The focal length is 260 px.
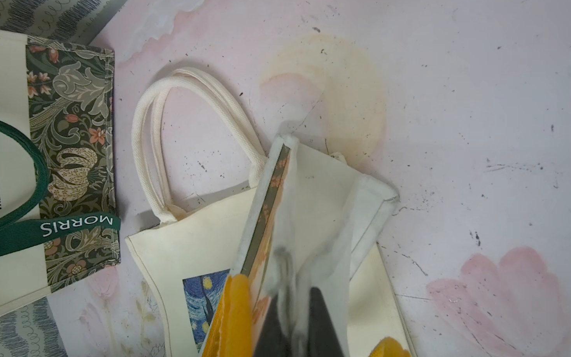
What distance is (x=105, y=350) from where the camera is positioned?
0.567m

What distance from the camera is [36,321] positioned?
65.3 centimetres

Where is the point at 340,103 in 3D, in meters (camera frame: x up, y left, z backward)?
(0.074, -0.058, -0.268)

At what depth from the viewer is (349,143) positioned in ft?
0.895

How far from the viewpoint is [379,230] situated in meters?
0.270

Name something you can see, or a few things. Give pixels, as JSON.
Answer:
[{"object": "cream cloth", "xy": [310, 202]}]

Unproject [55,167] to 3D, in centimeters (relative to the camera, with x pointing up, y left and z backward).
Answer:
(1.6, 33.5, -38.9)

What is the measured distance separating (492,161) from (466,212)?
0.157 feet

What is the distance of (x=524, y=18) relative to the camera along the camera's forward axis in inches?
7.60

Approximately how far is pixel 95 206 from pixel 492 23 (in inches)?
22.29

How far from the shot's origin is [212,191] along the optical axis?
36.6 cm

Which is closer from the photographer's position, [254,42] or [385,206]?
[385,206]

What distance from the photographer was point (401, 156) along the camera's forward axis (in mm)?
254

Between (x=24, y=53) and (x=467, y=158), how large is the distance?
0.516m

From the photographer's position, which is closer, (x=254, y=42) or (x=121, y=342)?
(x=254, y=42)

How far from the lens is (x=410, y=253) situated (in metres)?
0.269

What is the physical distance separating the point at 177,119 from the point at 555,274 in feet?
1.429

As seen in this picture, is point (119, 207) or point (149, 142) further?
point (119, 207)
